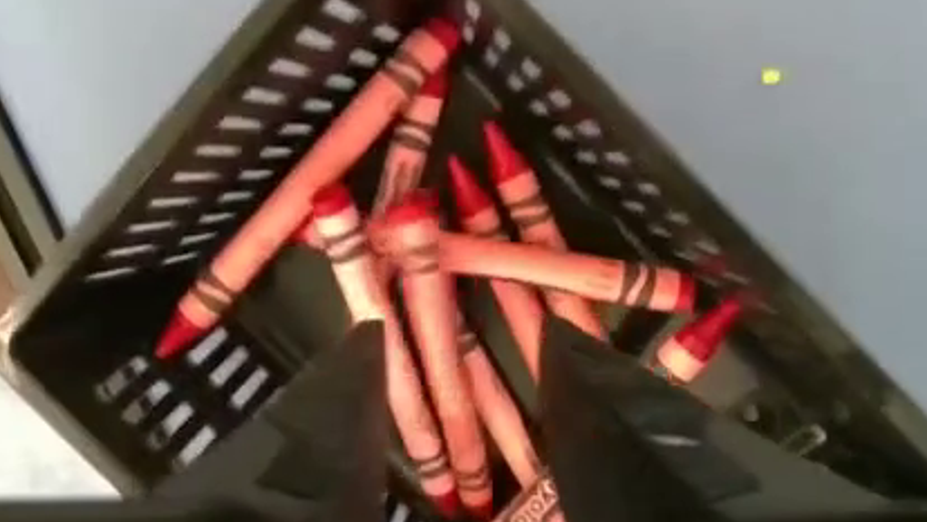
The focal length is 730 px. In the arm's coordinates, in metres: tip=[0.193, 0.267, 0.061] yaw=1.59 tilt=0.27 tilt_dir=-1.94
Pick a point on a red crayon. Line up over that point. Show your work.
Red crayon: pixel (439, 348)
Going straight down, the gripper lands at: (504, 261)
Gap right in the image ≈ -0.013 m
Gap up in the image ≈ -0.020 m
Image right, in the arm's axes = (cos(yaw), sin(yaw)) = (cos(1.59), sin(1.59)) = (-0.019, 1.000)
Image up, in the arm's axes = (-sin(yaw), cos(yaw)) = (-1.000, -0.019)
Move = gap right × image right + gap up × image up = -0.013 × (-0.019, 1.000) + (-0.020) × (-1.000, -0.019) = (0.020, -0.013) m
Goal = tip + move = (0.193, 0.267) + (0.020, -0.013) = (0.213, 0.254) m
Distance to move = √(0.020² + (-0.013)²) = 0.024 m
Lined up already (within 0.02 m)? 0.024 ≥ 0.02, so no
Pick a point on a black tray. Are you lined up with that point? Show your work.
Black tray: pixel (113, 314)
Going straight down, the gripper lands at: (504, 261)
Gap right in the image ≈ -0.075 m
Gap up in the image ≈ -0.008 m
Image right, in the arm's axes = (cos(yaw), sin(yaw)) = (cos(1.59), sin(1.59)) = (-0.019, 1.000)
Image up, in the arm's axes = (-sin(yaw), cos(yaw)) = (-1.000, -0.019)
Move = gap right × image right + gap up × image up = -0.075 × (-0.019, 1.000) + (-0.008) × (-1.000, -0.019) = (0.009, -0.075) m
Goal = tip + move = (0.193, 0.267) + (0.009, -0.075) = (0.202, 0.192) m
Distance to move = √(0.009² + (-0.075)²) = 0.076 m
Lined up (within 0.02 m)? 0.076 ≥ 0.02, so no
